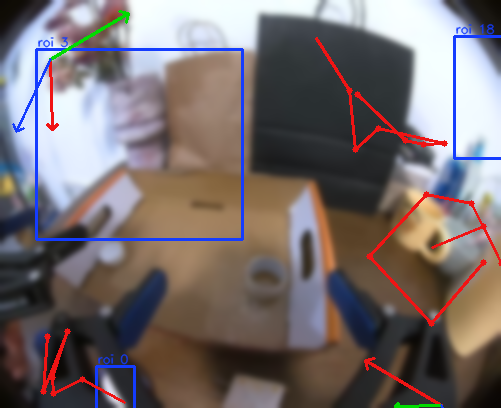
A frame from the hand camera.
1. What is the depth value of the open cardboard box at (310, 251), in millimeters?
201 mm
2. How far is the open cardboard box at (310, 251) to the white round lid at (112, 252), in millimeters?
260 mm
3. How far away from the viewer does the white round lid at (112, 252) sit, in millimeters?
217 mm
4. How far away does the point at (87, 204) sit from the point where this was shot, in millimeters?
215 mm
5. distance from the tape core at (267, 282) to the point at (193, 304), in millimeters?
91 mm
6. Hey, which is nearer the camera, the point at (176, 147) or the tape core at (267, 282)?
The tape core at (267, 282)
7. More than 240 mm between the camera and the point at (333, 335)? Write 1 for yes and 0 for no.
0
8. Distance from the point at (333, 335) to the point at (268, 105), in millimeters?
296 mm
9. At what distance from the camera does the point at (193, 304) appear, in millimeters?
193 mm
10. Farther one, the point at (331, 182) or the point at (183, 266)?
The point at (331, 182)
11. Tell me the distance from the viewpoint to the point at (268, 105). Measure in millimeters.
260 mm
